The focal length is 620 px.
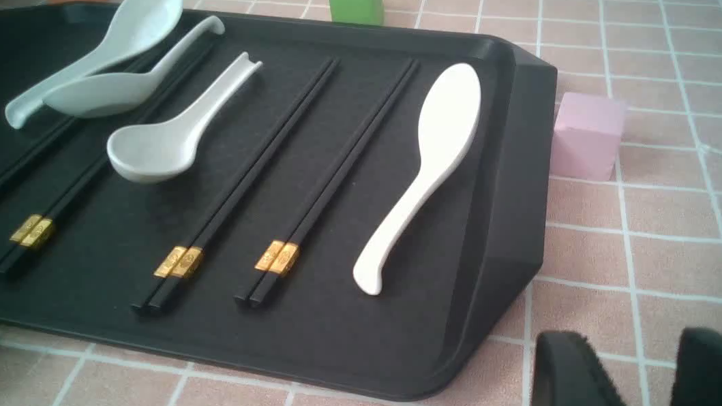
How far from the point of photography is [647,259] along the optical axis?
0.320 meters

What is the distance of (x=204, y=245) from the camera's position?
34.8cm

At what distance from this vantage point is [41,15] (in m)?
0.548

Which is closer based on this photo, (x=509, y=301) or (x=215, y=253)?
(x=509, y=301)

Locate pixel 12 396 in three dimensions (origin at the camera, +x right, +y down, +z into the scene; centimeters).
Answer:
(-16.5, 9.2, 29.6)

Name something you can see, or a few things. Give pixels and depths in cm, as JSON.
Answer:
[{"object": "pink tablecloth", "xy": [682, 273], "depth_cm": 31.1}]

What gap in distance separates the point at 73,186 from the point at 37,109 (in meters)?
0.088

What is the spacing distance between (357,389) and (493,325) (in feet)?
0.212

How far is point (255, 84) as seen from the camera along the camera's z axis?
1.568 feet

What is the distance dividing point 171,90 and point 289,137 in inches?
4.38

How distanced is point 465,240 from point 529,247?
0.170 ft

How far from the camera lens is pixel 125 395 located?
288 mm

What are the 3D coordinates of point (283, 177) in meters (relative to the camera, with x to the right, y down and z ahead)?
(-0.049, -0.016, 0.391)

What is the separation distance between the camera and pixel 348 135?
417mm

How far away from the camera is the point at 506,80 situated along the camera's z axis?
16.13 inches

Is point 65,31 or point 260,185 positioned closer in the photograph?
point 260,185

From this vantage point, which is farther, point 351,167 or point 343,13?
point 343,13

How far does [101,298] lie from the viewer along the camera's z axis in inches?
13.04
